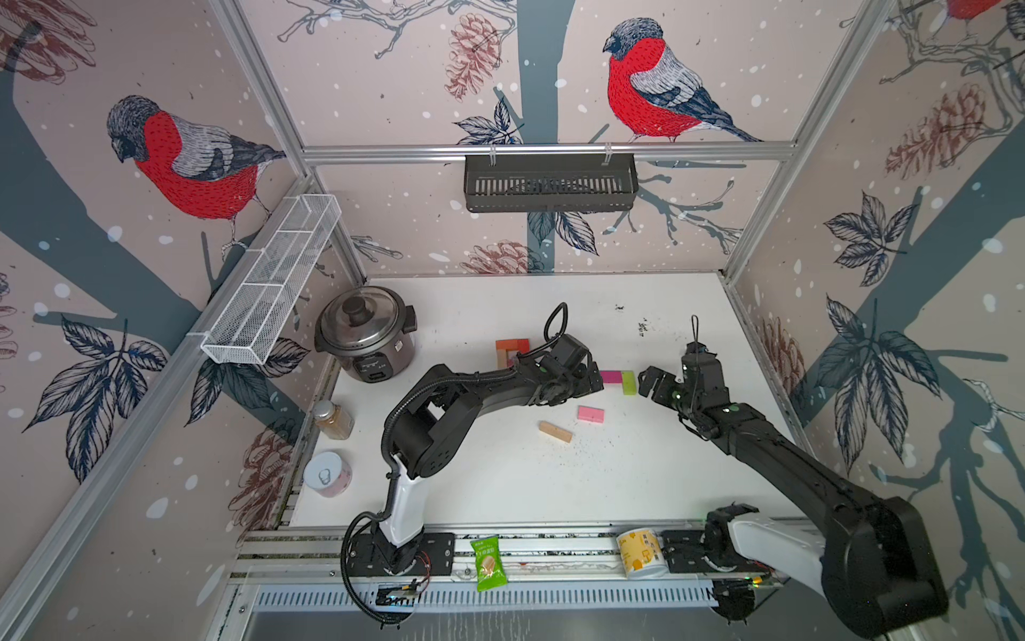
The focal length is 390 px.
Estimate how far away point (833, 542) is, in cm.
42.4
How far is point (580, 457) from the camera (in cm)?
87.4
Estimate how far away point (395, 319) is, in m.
0.906
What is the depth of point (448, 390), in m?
0.563
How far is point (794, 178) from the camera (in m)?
0.977
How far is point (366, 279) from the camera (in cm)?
126.9
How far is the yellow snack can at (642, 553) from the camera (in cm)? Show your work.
Actual size ≈ 7.7 cm
Edge pixels: (621, 553), (664, 553)
Size in the image = 664 − 621 = 43 px
Depth = focal length × actual size ÷ size in the image = 390 × 7.7 ÷ 43 = 69.8 cm
